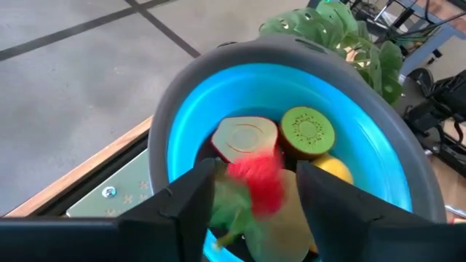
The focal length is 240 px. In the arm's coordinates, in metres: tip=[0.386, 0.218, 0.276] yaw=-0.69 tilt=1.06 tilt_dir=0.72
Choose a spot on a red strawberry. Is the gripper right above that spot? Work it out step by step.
Red strawberry: at (255, 181)
Where the gripper would land: (231, 209)
Offset right in the image ~ 0.014 m
Offset up in the image ~ 0.016 m
Image right, in the arm's axes = (cos(yaw), sin(yaw)) = (cos(-0.69), sin(-0.69)) = (0.771, -0.637)
Image up, in the arm's axes = (-sin(yaw), cos(yaw)) = (0.637, 0.771)
Move = offset right * image right + offset up * image up = 0.014 * (0.771, -0.637) + 0.016 * (0.637, 0.771) = (0.021, 0.003) m
Target = tip + move = (0.386, 0.218) + (0.021, 0.003) = (0.407, 0.221) m
Distance to move = sqrt(0.021**2 + 0.003**2) = 0.021 m
Lined up (within 0.02 m)? 0.021 >= 0.02, so no
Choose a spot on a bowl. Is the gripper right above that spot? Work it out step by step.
Bowl: at (364, 138)
Where the gripper would land: (231, 209)
Offset right in the image ~ 0.121 m
Offset up in the image ~ 0.075 m
Image right, in the arm's axes = (cos(yaw), sin(yaw)) = (cos(-0.69), sin(-0.69)) = (0.771, -0.637)
Image up, in the arm's axes = (-sin(yaw), cos(yaw)) = (0.637, 0.771)
Move = offset right * image right + offset up * image up = 0.121 * (0.771, -0.637) + 0.075 * (0.637, 0.771) = (0.141, -0.019) m
Target = tip + move = (0.386, 0.218) + (0.141, -0.019) = (0.527, 0.199) m
Distance to move = sqrt(0.141**2 + (-0.019)**2) = 0.142 m
Lined up (within 0.02 m)? 0.142 >= 0.02, so no
